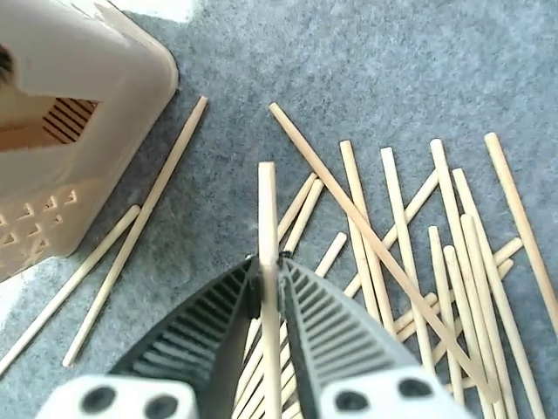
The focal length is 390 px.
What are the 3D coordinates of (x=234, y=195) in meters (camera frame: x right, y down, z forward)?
(-0.025, -0.007, 0.219)

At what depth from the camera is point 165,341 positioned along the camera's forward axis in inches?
3.62

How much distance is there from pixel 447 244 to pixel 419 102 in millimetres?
75

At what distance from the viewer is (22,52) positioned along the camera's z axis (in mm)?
107

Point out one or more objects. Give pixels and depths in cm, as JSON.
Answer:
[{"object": "basket", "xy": [78, 175], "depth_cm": 18.5}]

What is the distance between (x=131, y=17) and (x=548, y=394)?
0.305 meters

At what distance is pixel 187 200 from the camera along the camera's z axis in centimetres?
22.3

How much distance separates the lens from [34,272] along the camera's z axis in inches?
9.68

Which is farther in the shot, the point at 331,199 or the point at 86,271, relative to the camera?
the point at 86,271

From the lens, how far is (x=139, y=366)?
84mm

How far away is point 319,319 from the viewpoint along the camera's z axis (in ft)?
0.333

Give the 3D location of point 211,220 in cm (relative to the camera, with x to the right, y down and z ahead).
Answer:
(-3.9, 0.6, 22.4)

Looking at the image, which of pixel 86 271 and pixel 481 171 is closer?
pixel 481 171

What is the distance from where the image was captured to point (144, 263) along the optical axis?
0.770ft

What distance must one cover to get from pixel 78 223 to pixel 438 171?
19.7cm

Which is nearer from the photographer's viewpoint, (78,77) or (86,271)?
(78,77)

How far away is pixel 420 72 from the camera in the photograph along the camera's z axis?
19.4 cm

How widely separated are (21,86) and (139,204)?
118 mm
